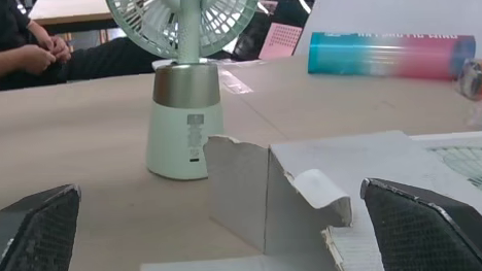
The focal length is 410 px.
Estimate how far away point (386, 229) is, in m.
0.091
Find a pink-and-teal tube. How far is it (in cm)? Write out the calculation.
Location: (358, 54)
Opposite edges: (391, 75), (392, 34)
Apparent size = √((392 - 391)² + (75 - 34)²) = 41 px
Physical size ≈ 6.0 cm
Distance = focal length × physical size / apparent size = 410 × 6.0 / 41 = 60.0 cm
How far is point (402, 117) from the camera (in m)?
0.466
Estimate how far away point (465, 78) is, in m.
0.514
